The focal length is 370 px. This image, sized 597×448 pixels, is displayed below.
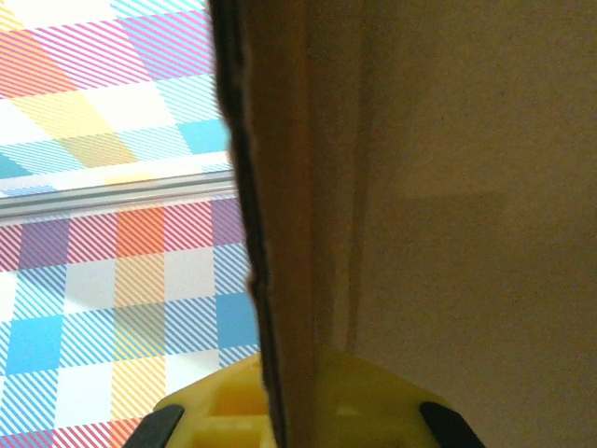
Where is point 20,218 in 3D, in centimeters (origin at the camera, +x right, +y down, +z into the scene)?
(-51.0, -1.2, 67.6)

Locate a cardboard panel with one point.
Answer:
[448, 187]

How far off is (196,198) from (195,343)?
0.257 m

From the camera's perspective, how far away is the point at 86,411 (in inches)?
22.52

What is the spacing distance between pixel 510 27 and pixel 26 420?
2.502 ft

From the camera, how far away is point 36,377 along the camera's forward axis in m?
0.590

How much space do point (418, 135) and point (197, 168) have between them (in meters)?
0.606

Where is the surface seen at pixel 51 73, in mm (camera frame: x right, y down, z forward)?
(-274, -172, 410)

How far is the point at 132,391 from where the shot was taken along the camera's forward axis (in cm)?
57.9

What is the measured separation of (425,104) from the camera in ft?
0.251

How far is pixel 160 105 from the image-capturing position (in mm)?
481

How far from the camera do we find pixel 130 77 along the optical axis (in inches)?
16.89

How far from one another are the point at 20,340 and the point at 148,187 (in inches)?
13.03

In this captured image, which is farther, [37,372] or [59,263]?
[59,263]

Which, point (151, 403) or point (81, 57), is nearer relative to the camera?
point (81, 57)

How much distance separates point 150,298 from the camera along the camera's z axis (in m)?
0.625

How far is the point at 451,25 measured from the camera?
71mm
